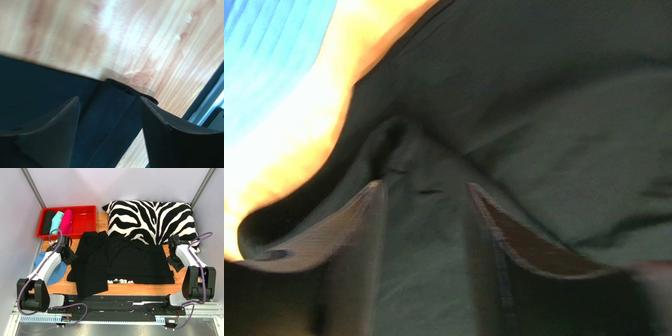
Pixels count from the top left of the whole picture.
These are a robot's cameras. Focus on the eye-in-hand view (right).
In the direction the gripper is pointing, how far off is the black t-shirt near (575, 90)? To be level with the black t-shirt near (575, 90), the gripper must still advance 10.0 centimeters.
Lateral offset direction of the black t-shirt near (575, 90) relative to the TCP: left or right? The black t-shirt near (575, 90) is positioned to the gripper's right.
